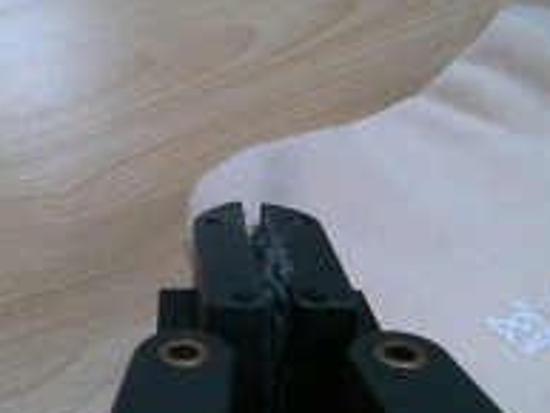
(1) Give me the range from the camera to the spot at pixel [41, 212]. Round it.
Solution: 17 centimetres
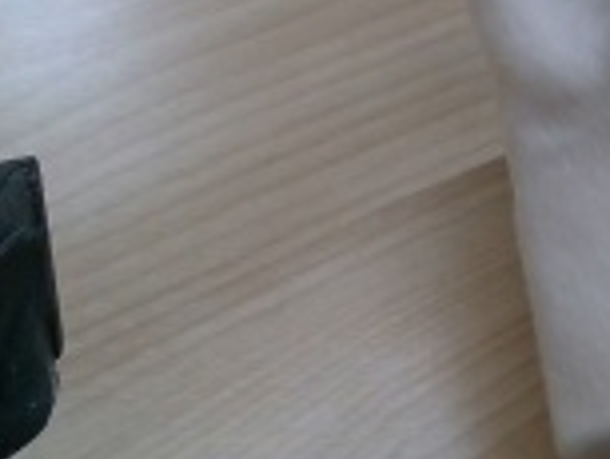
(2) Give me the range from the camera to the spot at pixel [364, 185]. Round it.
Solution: 17 centimetres
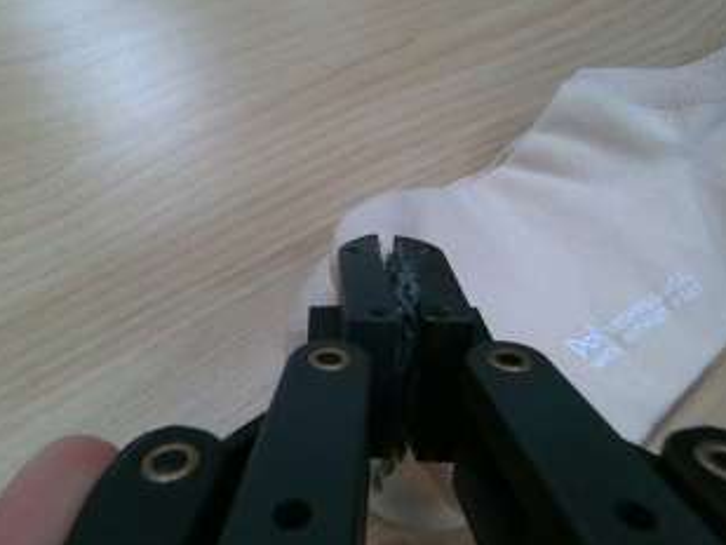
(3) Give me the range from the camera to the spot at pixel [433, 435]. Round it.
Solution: 8 centimetres
